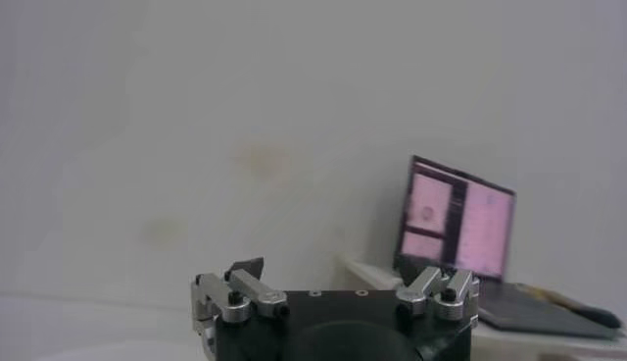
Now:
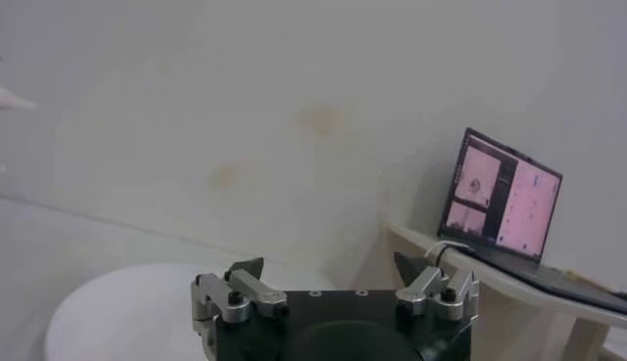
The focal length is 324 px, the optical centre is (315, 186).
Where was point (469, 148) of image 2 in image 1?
[418, 176]
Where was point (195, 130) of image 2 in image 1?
[122, 185]
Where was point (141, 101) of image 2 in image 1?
[57, 159]
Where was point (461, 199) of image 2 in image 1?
[415, 228]
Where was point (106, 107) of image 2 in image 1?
[15, 169]
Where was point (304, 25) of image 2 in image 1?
[234, 66]
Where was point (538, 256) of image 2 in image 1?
[499, 275]
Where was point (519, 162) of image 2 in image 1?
[470, 184]
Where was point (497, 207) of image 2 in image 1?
[452, 232]
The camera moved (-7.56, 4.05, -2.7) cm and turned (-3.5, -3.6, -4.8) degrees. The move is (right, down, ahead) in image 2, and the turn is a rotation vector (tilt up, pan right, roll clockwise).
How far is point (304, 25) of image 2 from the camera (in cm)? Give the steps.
Same point in image 1: (234, 66)
Lens distortion: small
Without the rotation = (234, 66) rotated by (3.5, 3.6, 4.8) degrees = (265, 39)
Shift in x = 265 - 304 = -39 px
Pixels from centre = 265 - 315 = -50 px
Depth = (focal length · move right - pixels from centre · move ahead) / shift = (324 · (-7.56) - (-50) · (-2.7)) / (-39) = (-2449.44 - 135) / (-39) = -2584.44 / (-39) = 66.3 cm
